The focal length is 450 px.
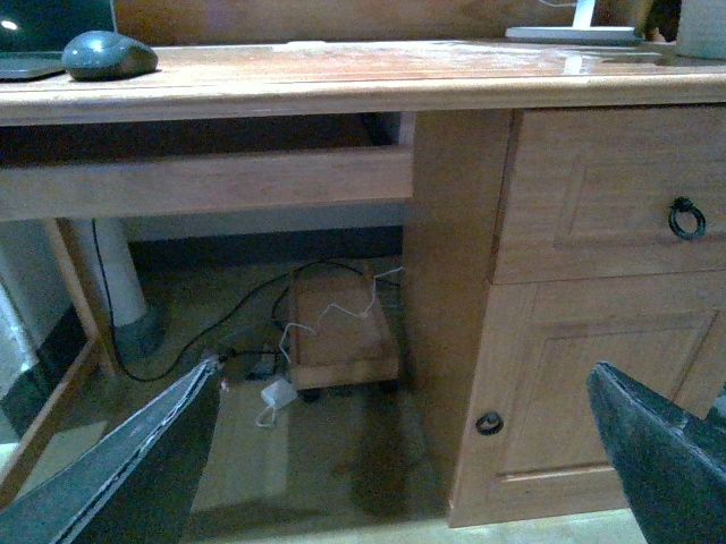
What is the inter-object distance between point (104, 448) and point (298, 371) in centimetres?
95.8

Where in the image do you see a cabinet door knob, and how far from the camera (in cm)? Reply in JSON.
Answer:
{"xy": [488, 423], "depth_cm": 65.8}

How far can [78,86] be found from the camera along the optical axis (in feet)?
1.25

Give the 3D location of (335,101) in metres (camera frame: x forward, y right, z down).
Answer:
(0.368, -0.023, -0.144)

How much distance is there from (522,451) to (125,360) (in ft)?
3.23

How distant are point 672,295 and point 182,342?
1.11m

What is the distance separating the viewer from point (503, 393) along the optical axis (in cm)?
62.7

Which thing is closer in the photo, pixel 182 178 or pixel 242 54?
pixel 182 178

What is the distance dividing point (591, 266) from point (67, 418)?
1096 mm

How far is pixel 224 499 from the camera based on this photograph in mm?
853

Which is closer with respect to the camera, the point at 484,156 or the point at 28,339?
the point at 484,156

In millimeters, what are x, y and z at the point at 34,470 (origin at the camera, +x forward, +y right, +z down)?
(885, -650, 384)

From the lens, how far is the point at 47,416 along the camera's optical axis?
0.93 meters

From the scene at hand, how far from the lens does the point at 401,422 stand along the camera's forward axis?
3.208 ft

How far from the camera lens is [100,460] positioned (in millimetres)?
69

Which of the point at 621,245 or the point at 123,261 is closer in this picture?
the point at 621,245

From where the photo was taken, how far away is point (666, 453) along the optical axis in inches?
3.09

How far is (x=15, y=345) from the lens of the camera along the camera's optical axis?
950 millimetres
